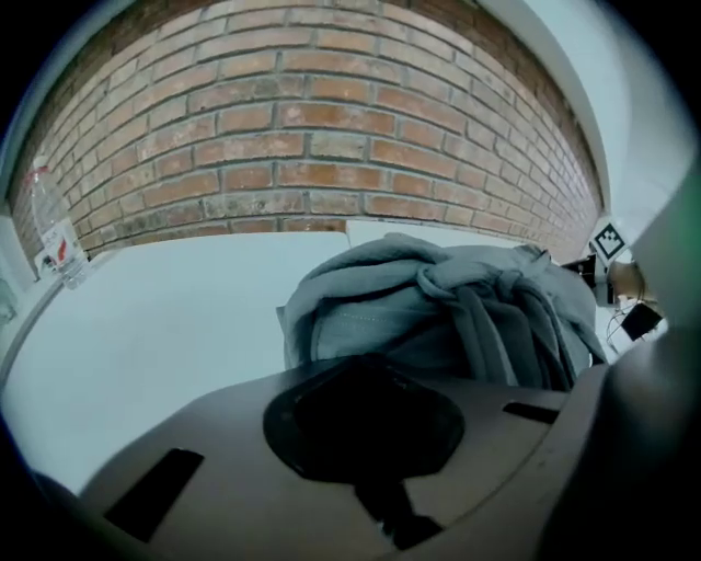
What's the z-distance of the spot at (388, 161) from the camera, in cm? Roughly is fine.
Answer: It's 31 cm away.
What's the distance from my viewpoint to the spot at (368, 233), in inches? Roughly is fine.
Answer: It's roughly 11 in from the lens.
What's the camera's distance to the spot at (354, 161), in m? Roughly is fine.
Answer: Estimated at 0.30 m.
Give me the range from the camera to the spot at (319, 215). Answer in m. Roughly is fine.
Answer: The camera is 0.36 m from the spot at (319, 215).
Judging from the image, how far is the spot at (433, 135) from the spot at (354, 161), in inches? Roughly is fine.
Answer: I'd say 8 in.
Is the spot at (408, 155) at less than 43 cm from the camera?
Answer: yes
